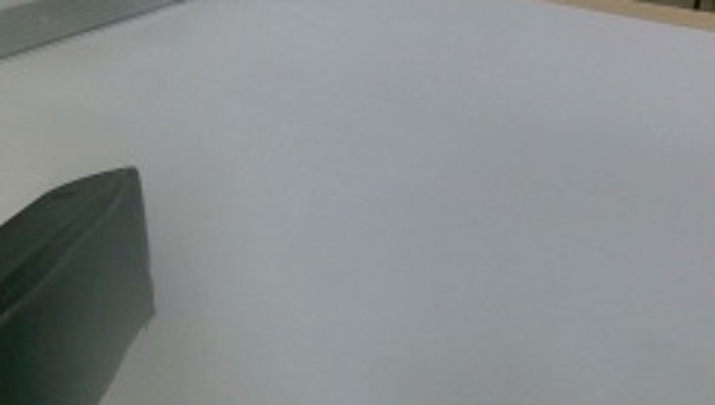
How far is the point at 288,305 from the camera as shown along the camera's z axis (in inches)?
8.40

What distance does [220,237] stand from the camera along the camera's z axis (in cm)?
24.4

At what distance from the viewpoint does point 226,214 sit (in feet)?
0.843

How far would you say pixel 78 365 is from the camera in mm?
74

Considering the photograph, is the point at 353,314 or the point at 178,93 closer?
the point at 353,314

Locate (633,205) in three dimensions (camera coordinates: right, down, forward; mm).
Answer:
(109, 1, 247)

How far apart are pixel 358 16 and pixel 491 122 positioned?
0.577 feet

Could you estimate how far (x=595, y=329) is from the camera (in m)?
0.197

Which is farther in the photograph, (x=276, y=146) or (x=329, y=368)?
(x=276, y=146)

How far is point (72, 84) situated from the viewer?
0.366 meters

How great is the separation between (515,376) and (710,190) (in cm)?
13.0

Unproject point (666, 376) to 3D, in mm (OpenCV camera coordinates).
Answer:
(88, 49, 181)

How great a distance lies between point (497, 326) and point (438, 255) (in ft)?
0.125

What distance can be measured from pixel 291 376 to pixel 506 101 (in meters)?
0.193

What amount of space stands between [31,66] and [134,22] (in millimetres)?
82

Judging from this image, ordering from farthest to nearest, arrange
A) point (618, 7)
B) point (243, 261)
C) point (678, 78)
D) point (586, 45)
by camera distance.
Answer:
point (618, 7) > point (586, 45) > point (678, 78) > point (243, 261)

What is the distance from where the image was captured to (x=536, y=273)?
219 mm

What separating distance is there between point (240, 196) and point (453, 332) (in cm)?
11.1

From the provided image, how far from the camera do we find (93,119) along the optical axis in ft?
1.079

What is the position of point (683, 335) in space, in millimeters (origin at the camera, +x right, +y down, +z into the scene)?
(100, 41, 193)

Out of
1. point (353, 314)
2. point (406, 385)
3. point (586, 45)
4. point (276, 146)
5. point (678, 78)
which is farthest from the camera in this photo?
point (586, 45)

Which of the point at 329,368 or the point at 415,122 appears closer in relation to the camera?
the point at 329,368

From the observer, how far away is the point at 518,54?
0.374 meters
